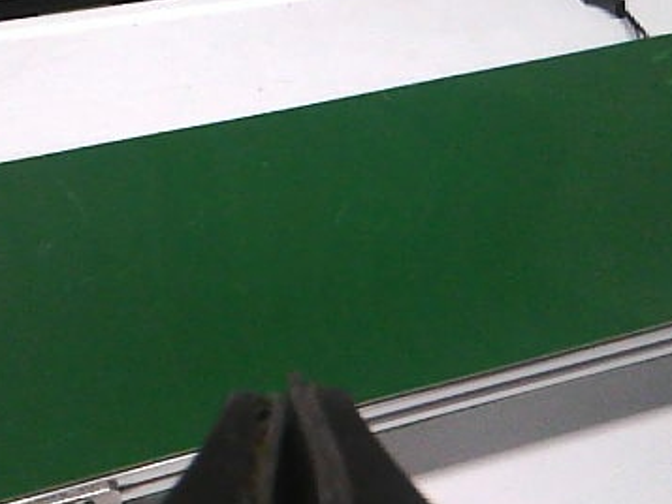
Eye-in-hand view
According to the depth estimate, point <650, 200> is 38.6 cm from the camera.
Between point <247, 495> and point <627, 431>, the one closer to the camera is point <247, 495>.
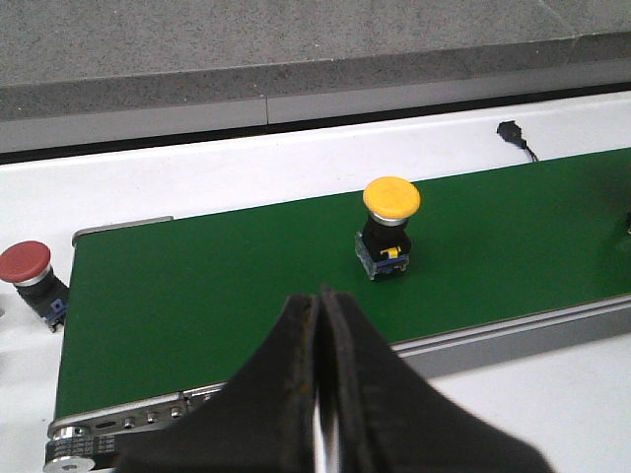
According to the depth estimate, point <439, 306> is 34.8 cm from the camera.
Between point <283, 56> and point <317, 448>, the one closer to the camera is point <317, 448>.
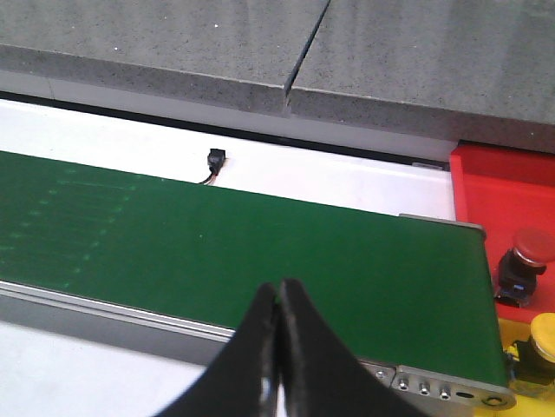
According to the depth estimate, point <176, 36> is 62.4 cm from the camera.
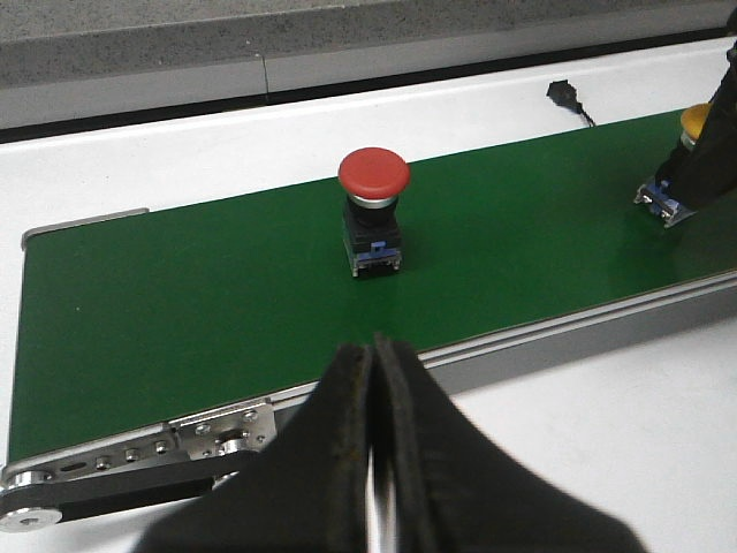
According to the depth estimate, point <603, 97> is 57.8 cm from the camera.
